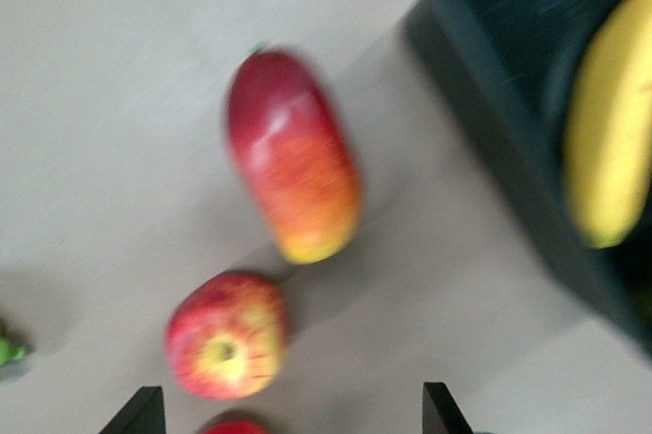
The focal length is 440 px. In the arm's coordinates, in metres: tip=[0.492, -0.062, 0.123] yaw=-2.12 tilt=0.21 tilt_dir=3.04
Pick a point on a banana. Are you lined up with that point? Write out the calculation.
Banana: pixel (630, 67)
Spot straight below the gripper: (290, 267)
Gap right in the image: about 0.202 m
Gap up in the image: about 0.124 m
Image right, in the arm's axes = (cos(yaw), sin(yaw)) = (cos(-2.12), sin(-2.12)) = (-0.522, -0.853)
Image up, in the arm's axes = (-sin(yaw), cos(yaw)) = (0.853, -0.522)
Move = gap right * image right + gap up * image up = 0.202 * (-0.522, -0.853) + 0.124 * (0.853, -0.522) = (0.000, -0.237) m
Target = tip + move = (0.492, -0.062) + (0.000, -0.237) = (0.492, -0.299) m
Length of the move = sqrt(0.000^2 + (-0.237)^2) = 0.237 m
Lined up (within 0.02 m)? 0.237 >= 0.02, so no
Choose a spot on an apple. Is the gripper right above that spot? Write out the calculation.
Apple: pixel (226, 337)
Spot straight below the gripper: (290, 267)
Gap right in the image: about -0.036 m
Gap up in the image: about -0.016 m
Image right, in the arm's axes = (cos(yaw), sin(yaw)) = (cos(-2.12), sin(-2.12)) = (-0.522, -0.853)
Image up, in the arm's axes = (-sin(yaw), cos(yaw)) = (0.853, -0.522)
Move = gap right * image right + gap up * image up = -0.036 * (-0.522, -0.853) + (-0.016) * (0.853, -0.522) = (0.005, 0.039) m
Target = tip + move = (0.492, -0.062) + (0.005, 0.039) = (0.497, -0.023) m
Length of the move = sqrt(0.005^2 + 0.039^2) = 0.039 m
Lined up (within 0.02 m)? 0.039 >= 0.02, so no
